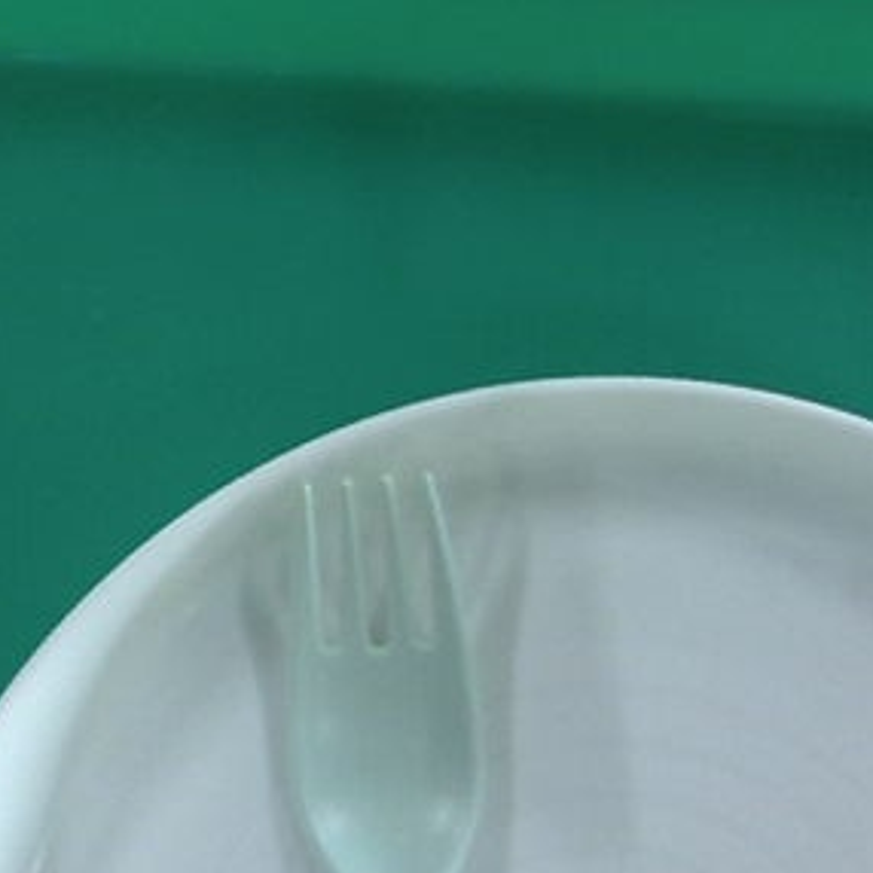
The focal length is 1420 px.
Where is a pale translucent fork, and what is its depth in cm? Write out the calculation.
Location: (380, 697)
Edge pixels: (290, 769), (476, 757)
Size in pixels = √((476 - 290)² + (769 - 757)²) = 186 px
Physical size ≈ 2.5 cm
Distance = focal length · physical size / size in pixels = 1420 · 2.5 / 186 = 19.1 cm
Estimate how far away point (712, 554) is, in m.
0.19
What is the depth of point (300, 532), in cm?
18.9
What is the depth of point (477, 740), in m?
0.19
